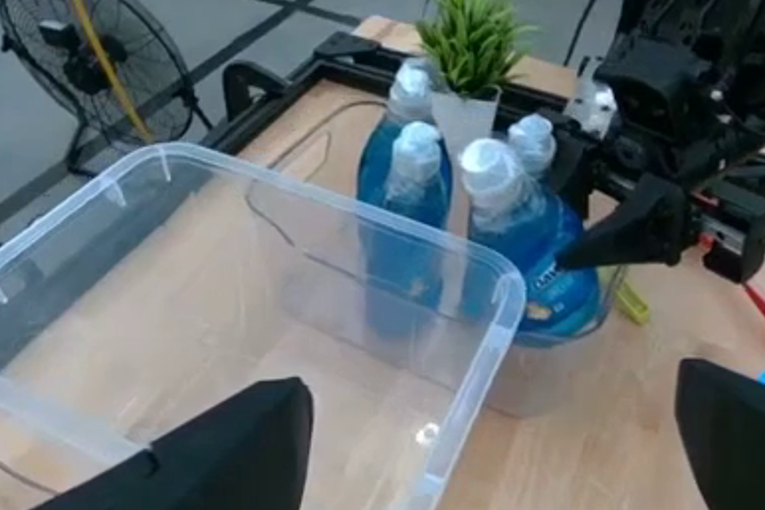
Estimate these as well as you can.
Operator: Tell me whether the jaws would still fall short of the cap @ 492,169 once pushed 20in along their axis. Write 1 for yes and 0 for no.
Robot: 0
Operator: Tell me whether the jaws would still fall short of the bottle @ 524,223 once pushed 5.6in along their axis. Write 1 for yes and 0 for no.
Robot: 1
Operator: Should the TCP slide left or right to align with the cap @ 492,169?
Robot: right
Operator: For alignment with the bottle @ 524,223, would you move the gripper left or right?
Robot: right
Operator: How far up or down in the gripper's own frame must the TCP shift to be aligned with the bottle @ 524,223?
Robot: down: 2.0in
